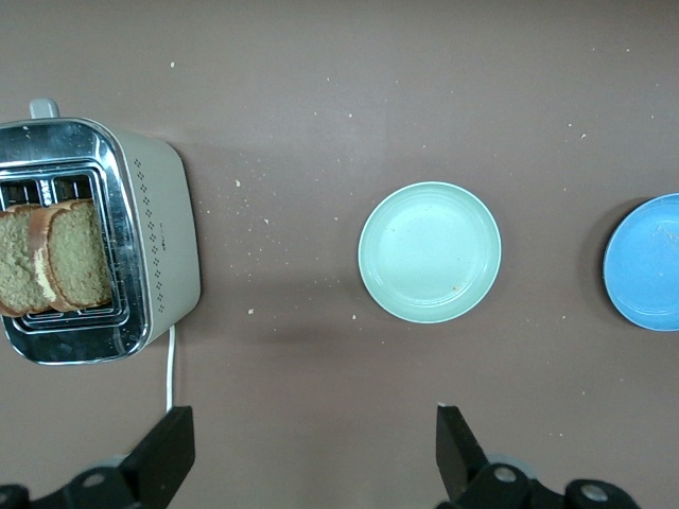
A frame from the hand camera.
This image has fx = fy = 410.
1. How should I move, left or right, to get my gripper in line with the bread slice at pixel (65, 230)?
From what I can see, left.
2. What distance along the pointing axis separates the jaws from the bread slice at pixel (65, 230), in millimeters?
Estimated 221 millimeters.
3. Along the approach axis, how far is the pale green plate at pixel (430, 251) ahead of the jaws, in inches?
16.8 inches along the approach axis.
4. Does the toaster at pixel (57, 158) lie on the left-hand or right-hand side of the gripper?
I'm going with left.
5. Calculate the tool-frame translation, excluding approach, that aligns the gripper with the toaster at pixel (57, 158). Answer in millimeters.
Move 263 millimeters left and 138 millimeters up.
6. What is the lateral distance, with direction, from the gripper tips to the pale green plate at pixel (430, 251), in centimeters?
Maybe 13.4 centimeters right.
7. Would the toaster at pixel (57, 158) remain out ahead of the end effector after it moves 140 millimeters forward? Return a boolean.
True
